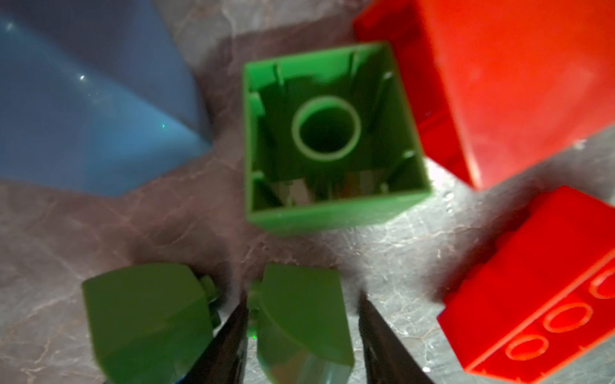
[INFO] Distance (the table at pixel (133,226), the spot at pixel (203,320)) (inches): 1.6
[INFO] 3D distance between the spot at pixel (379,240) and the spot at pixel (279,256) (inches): 1.5
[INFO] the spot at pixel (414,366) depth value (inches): 2.4
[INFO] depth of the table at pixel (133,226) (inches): 3.0
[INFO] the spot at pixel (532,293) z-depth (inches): 2.5
